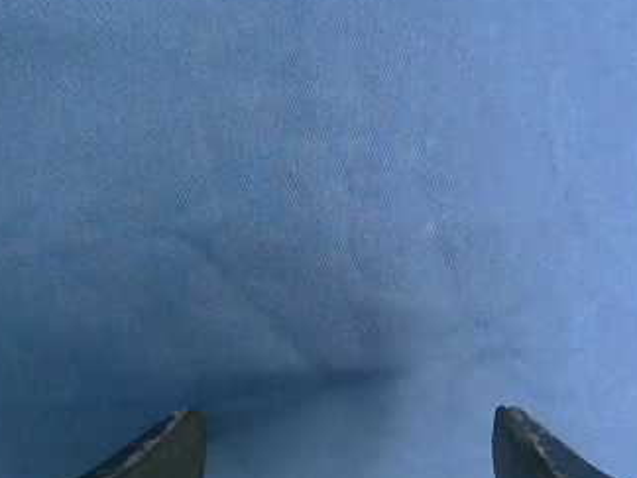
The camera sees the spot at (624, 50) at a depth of 17.5 cm.
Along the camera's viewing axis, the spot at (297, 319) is 15.7 cm out.
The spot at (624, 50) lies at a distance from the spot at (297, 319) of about 9.8 cm.
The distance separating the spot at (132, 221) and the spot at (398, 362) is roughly 6.5 cm.
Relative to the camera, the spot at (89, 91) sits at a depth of 13.4 cm.
